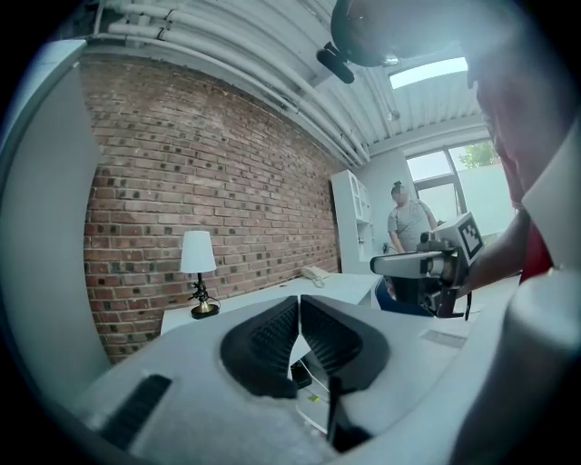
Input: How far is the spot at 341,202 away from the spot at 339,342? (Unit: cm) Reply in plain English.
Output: The actual distance between the spot at 341,202 and the spot at 339,342 is close to 179.4 centimeters.
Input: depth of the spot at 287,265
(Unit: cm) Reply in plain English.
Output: From where the picture was taken, the spot at 287,265 is about 112.8 centimeters away.
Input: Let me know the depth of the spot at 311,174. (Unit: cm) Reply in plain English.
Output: The spot at 311,174 appears at a camera distance of 156.8 centimeters.
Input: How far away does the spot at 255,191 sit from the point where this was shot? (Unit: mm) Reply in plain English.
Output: From where the picture was taken, the spot at 255,191 is about 989 millimeters away.
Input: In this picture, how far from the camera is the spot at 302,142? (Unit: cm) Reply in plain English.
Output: The spot at 302,142 has a depth from the camera of 152.9 centimeters.
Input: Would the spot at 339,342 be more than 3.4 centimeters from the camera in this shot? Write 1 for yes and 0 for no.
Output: 1
